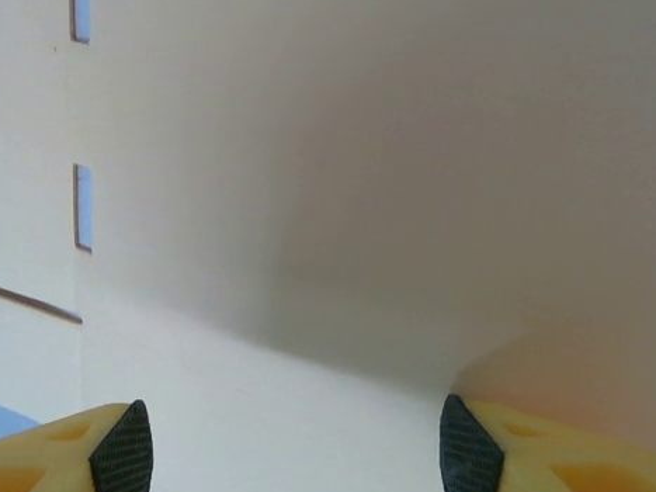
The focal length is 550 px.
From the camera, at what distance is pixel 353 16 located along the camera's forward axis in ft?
0.273

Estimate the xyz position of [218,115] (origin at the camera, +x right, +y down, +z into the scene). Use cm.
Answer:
(-2.0, -2.3, 9.7)

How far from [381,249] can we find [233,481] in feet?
0.227

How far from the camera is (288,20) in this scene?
87 mm

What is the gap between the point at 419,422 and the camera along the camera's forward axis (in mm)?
102

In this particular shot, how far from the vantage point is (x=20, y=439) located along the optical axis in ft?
0.244

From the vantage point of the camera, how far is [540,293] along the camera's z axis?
86 mm

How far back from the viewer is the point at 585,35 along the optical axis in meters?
0.073

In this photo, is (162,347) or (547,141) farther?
(162,347)

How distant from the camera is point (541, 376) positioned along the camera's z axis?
90 millimetres

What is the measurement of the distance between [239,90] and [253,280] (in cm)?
3.6

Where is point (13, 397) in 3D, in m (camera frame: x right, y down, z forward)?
(-0.087, 0.042, 0.147)

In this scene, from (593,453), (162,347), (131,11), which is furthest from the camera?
(162,347)

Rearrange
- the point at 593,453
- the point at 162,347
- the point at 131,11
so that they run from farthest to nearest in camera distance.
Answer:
the point at 162,347
the point at 131,11
the point at 593,453

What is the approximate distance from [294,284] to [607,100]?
2.28 inches

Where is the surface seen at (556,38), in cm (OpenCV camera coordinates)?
(3.0, -2.8, 7.4)

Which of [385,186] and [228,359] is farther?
[228,359]

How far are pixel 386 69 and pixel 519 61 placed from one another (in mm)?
19

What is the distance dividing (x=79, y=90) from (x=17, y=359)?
78 millimetres

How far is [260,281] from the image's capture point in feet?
0.346

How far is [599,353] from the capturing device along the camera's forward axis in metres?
0.086

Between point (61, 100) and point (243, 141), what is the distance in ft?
0.144

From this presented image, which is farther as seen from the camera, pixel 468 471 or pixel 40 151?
pixel 40 151
